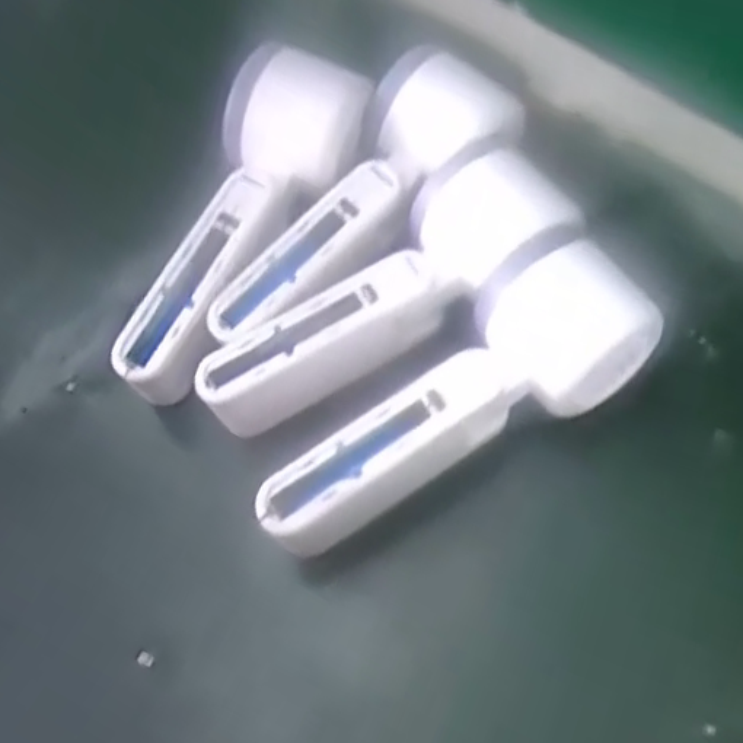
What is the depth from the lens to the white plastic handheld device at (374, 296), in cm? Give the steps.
Edge pixels: (217, 419), (543, 176)
True size parallel to the image plane ≈ 16.5 cm
Size in the image = √((543 − 217)² + (419 − 176)²) = 407 px
Focal length ≈ 900 px
Depth = focal length × true size / size in the image = 900 × 16.5 / 407 = 36.5 cm
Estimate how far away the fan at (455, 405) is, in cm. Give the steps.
Edge pixels: (294, 556), (632, 281)
True size parallel to the image plane ≈ 16.3 cm
Size in the image = √((632 − 294)² + (556 − 281)²) = 436 px
Depth = focal length × true size / size in the image = 900 × 16.3 / 436 = 33.6 cm
